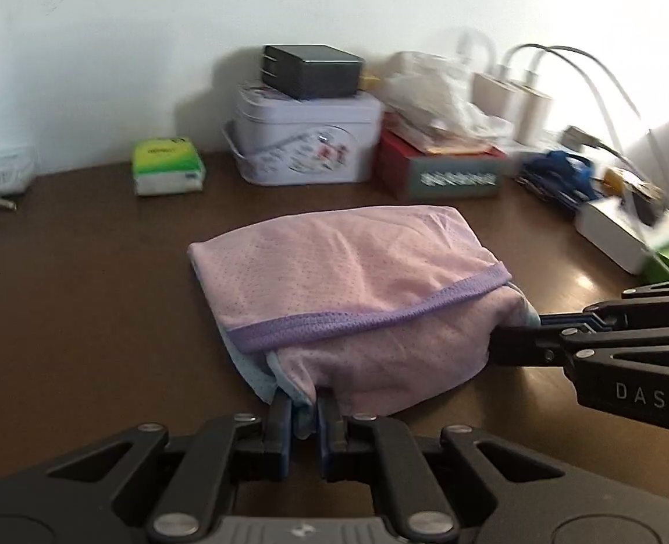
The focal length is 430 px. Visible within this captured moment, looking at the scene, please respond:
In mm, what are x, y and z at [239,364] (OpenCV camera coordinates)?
(-38, 37, 170)

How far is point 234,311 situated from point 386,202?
6.93 inches

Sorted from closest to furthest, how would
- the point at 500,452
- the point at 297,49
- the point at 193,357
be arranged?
1. the point at 500,452
2. the point at 193,357
3. the point at 297,49

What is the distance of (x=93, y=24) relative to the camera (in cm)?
25.7

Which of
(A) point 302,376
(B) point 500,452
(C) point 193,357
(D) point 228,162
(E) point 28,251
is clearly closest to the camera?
(B) point 500,452

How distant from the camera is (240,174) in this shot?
324 mm

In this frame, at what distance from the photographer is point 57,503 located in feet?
0.174

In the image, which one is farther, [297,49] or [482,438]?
[297,49]

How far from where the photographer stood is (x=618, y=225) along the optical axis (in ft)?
0.973

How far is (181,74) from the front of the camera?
0.312 metres

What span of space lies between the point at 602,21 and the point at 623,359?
1.602 ft

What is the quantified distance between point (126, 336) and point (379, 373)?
4.67 inches

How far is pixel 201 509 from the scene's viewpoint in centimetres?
5.9

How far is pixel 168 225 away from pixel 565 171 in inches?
13.29

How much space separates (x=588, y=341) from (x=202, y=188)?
0.264 meters

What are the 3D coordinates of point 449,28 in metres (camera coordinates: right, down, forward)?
(0.113, -0.232, 0.360)

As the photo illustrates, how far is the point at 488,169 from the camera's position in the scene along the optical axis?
33.6 cm

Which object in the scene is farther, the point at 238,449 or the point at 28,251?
the point at 28,251

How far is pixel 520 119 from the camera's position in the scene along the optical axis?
0.381m

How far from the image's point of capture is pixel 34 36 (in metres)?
0.240

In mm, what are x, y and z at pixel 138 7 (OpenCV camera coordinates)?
(-146, -205, 263)

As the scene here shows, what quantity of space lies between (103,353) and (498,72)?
425 mm

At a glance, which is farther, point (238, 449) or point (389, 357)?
point (389, 357)
